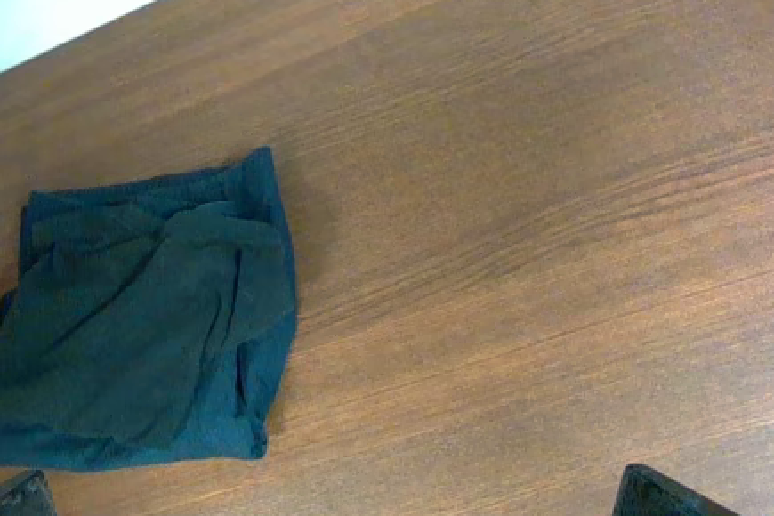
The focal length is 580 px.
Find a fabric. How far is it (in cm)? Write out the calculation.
Location: (127, 374)
Opposite edges: (0, 322), (295, 300)
Size in the image = √((295 − 0)² + (322 − 300)²) = 296 px
Actual size ≈ 23.8 cm
Depth = focal length × actual size ÷ size in the image = 580 × 23.8 ÷ 296 = 46.6 cm
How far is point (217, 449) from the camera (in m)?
0.46
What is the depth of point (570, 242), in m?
0.47
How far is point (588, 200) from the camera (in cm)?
47.5
